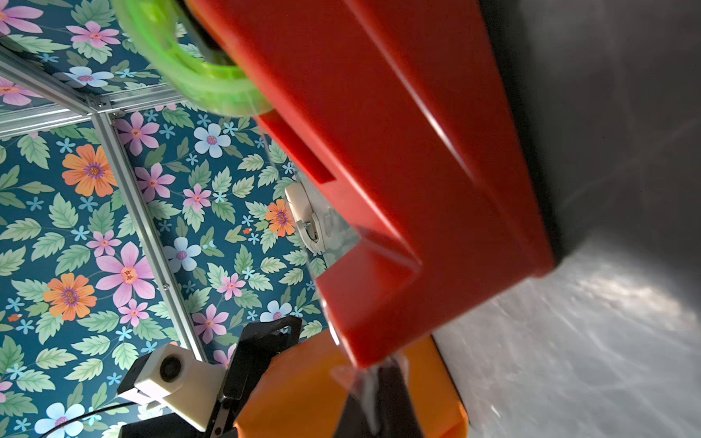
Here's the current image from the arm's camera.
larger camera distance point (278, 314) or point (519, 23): Point (278, 314).
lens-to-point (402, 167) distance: 64mm.
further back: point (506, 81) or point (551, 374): Point (551, 374).
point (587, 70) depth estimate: 56mm.
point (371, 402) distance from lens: 70mm.
